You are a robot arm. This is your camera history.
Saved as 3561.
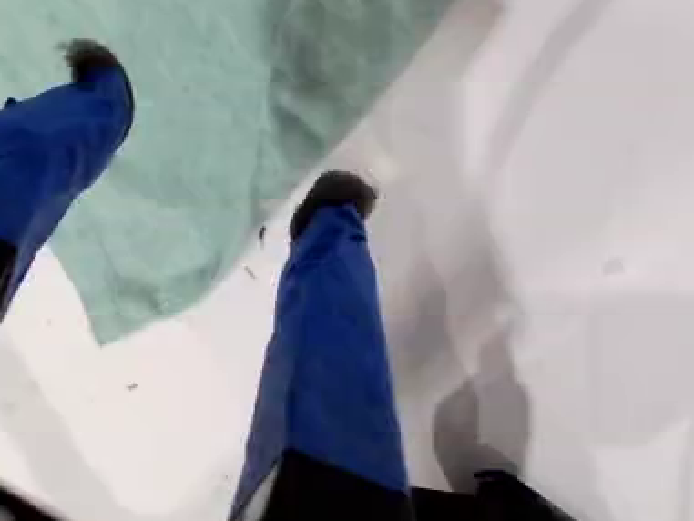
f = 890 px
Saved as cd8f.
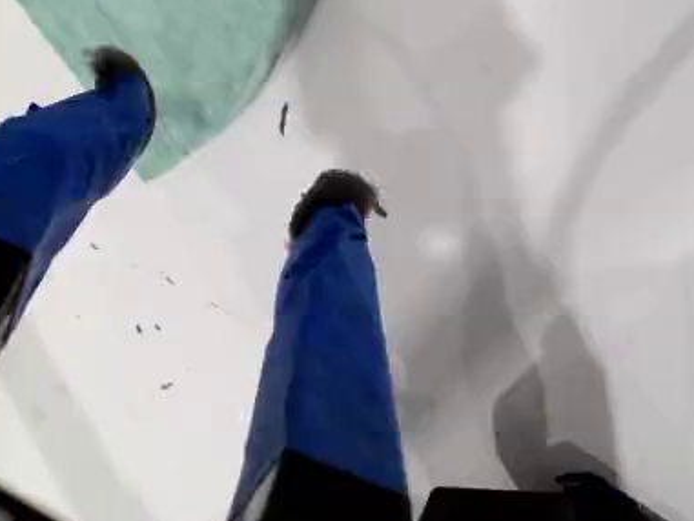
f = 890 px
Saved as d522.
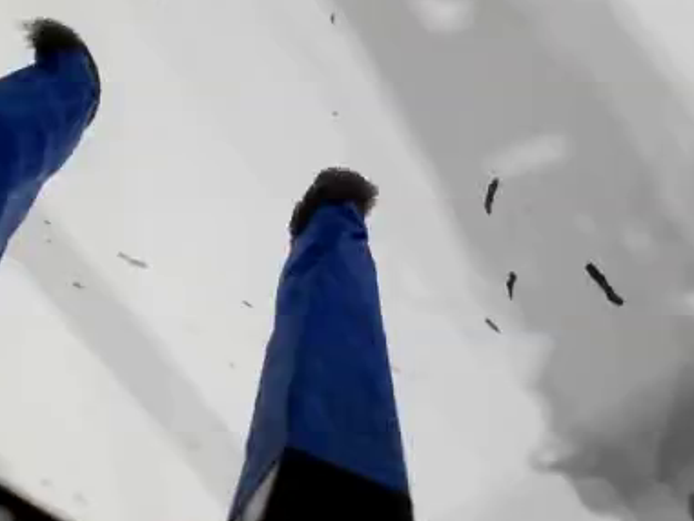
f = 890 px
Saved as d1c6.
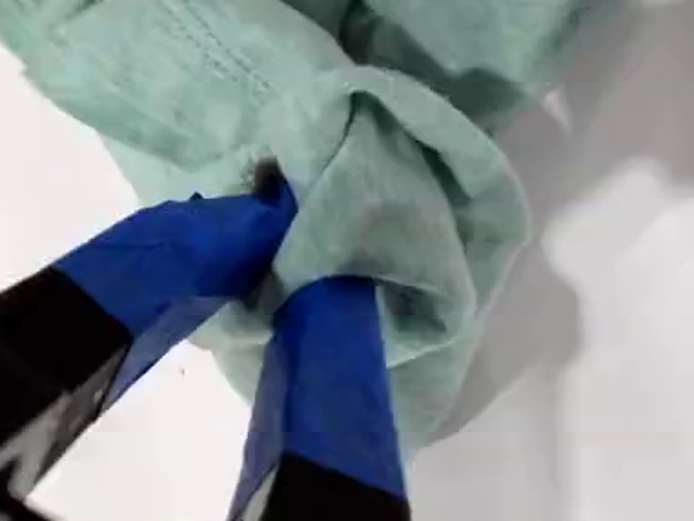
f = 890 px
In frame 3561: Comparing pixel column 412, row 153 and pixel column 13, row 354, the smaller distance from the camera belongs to pixel column 412, row 153.
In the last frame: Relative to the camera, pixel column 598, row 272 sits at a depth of twenty-five centimetres.
